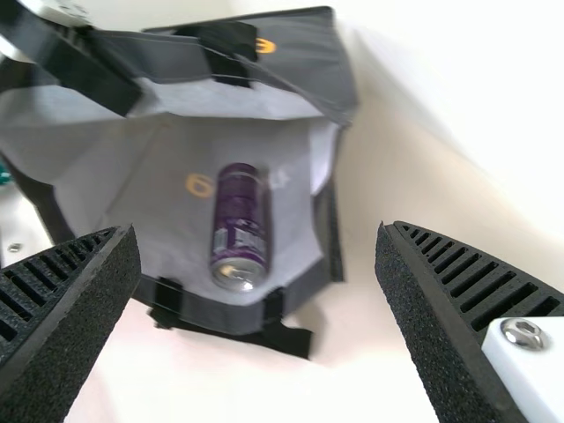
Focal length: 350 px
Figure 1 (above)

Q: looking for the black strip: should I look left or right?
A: Left
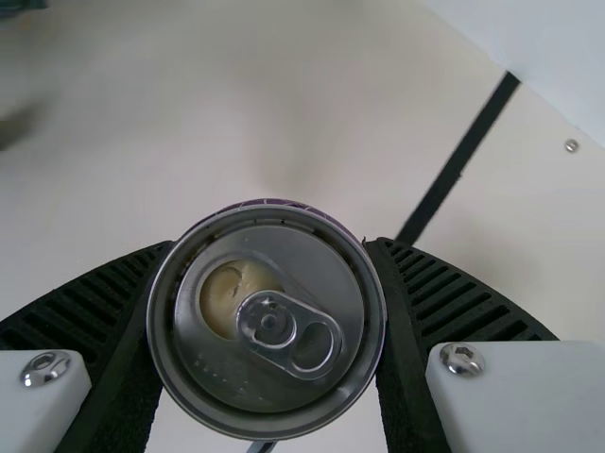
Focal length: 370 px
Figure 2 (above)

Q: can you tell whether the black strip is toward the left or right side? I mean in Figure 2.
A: Right
